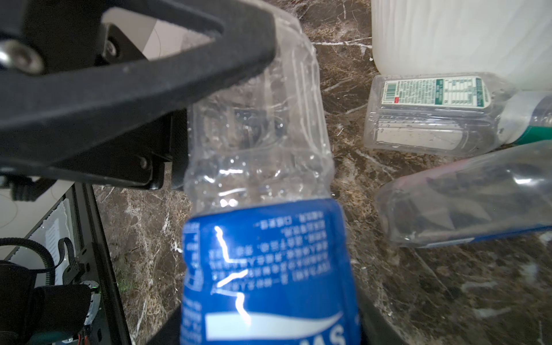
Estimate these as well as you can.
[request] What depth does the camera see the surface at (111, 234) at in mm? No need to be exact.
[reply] I'd say 341 millimeters.
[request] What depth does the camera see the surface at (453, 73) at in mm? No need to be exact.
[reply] I'd say 169 millimeters.
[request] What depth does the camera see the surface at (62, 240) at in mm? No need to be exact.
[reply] I'd say 341 millimeters.
